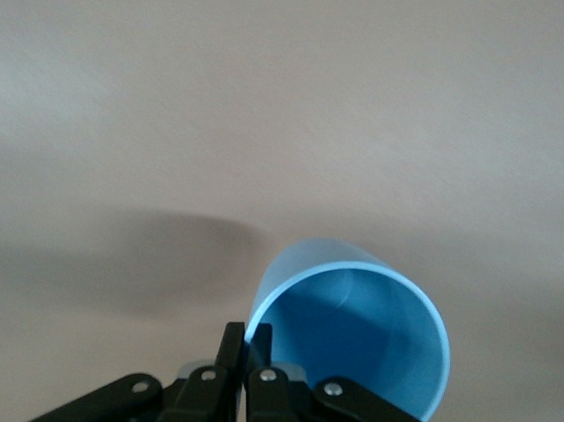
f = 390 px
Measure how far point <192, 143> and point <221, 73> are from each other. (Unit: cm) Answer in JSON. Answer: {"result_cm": 5.8}
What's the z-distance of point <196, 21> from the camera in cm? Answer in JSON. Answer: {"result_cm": 29.0}
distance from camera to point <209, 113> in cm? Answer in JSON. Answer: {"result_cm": 30.1}
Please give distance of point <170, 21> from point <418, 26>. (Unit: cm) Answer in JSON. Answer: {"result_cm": 19.8}
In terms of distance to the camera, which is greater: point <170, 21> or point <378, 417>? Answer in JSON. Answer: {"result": "point <170, 21>"}
